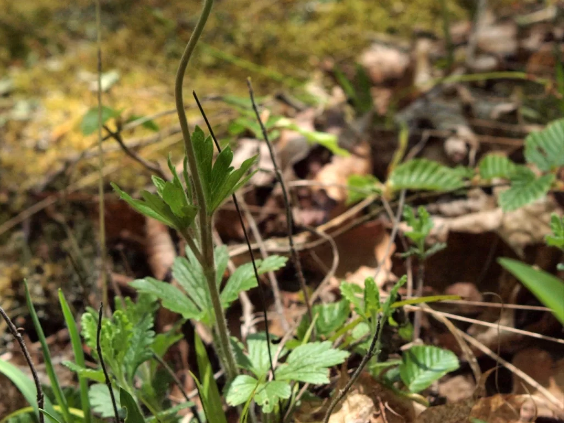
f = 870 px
From the camera, how far is the blade of grass @ (80, 378)?
Options: 205 millimetres | 352 millimetres | 605 millimetres
352 millimetres
Between the green stem @ (201, 196) and the thin dry twig @ (286, 205), which is at greater depth?
Options: the green stem | the thin dry twig
the thin dry twig
delta depth pixel (505, 231) vs the dark stick @ (253, 259)?
Options: 109 millimetres | 14 millimetres | 28 millimetres | 55 millimetres
109 millimetres
Please tell me the depth of pixel (333, 237) as seen from the camera.
Options: 708 millimetres | 461 millimetres
461 millimetres
Camera-to-pixel (151, 257) range?
Options: 256 millimetres | 474 millimetres | 138 millimetres
474 millimetres
Compute the depth of pixel (332, 208) in camera coordinates.
Options: 900 millimetres | 485 millimetres | 1671 millimetres
485 millimetres
